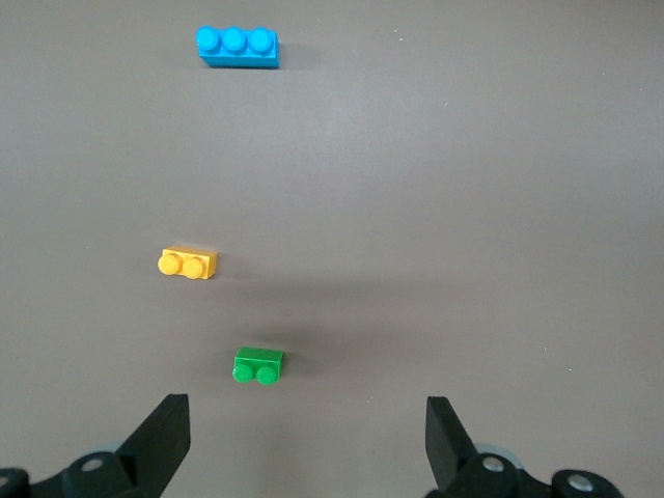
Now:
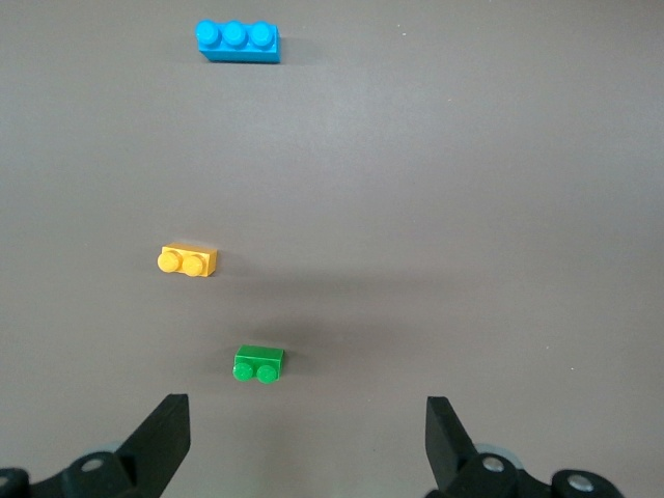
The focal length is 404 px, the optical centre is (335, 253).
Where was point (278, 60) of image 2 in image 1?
[277, 65]
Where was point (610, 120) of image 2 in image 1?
[605, 124]
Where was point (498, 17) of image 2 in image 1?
[493, 22]
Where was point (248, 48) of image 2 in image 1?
[247, 53]
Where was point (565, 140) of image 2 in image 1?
[561, 143]
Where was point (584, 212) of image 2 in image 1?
[580, 214]
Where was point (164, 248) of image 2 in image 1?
[164, 251]
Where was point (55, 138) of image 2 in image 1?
[57, 142]
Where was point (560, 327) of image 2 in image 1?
[558, 328]
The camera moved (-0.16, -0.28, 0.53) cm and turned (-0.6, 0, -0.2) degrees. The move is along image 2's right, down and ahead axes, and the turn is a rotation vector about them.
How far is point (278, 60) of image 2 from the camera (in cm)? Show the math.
In image 1: (277, 65)
Lens distortion: small
Without the rotation = (277, 65) rotated by (0.6, 0, 0.2) degrees = (277, 60)
Shift in x = 277 − 278 = -1 px, too small to triangulate
Depth ≈ 51.3 cm
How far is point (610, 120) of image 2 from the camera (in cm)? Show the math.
In image 1: (605, 124)
Lens distortion: small
Without the rotation = (605, 124) rotated by (0.6, 0, 0.2) degrees = (606, 120)
Shift in x = 606 − 610 = -4 px, too small to triangulate
Depth ≈ 53.8 cm
